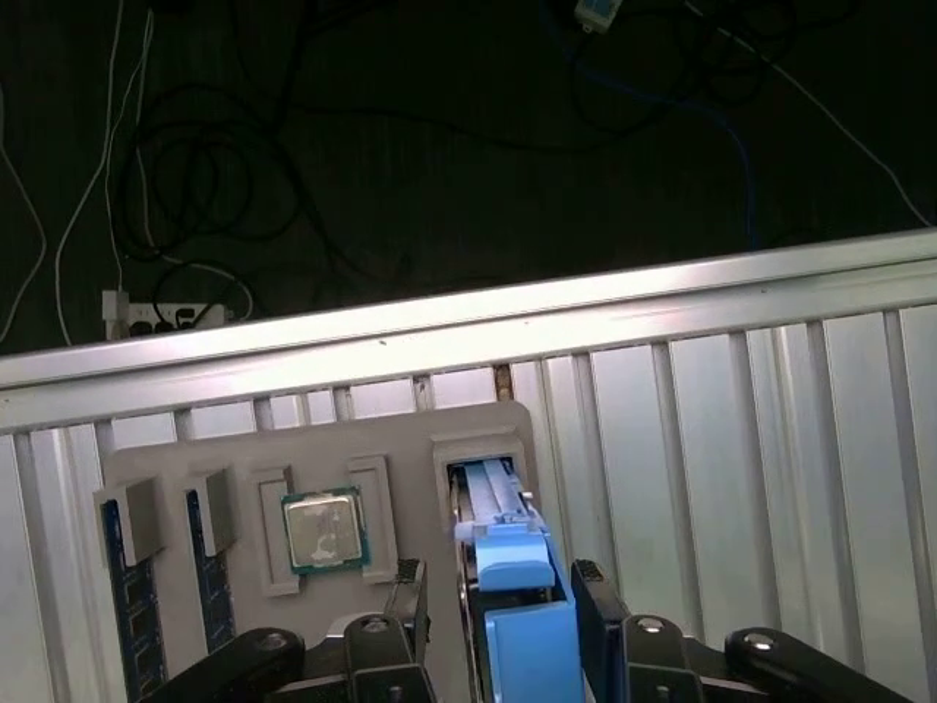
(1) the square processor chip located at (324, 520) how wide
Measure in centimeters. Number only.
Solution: 3.4
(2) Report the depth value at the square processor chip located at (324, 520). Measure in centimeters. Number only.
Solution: 26.8
